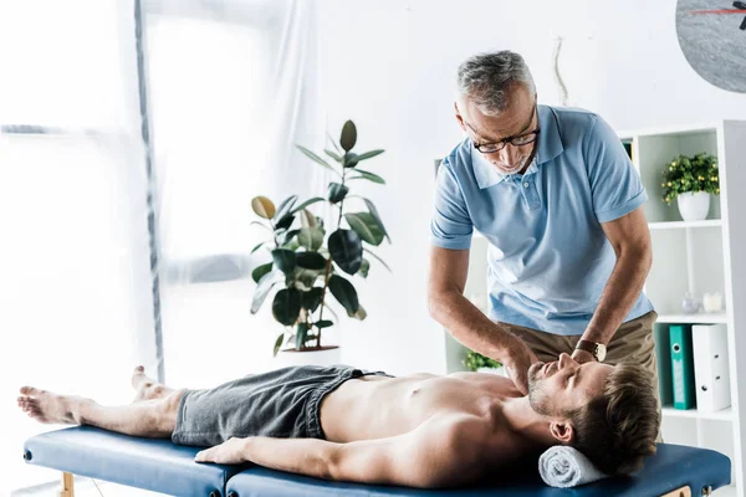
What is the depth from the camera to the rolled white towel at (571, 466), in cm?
165.1
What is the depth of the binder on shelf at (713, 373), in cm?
298.2
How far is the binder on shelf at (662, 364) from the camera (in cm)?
312.3
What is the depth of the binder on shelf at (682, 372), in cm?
304.3
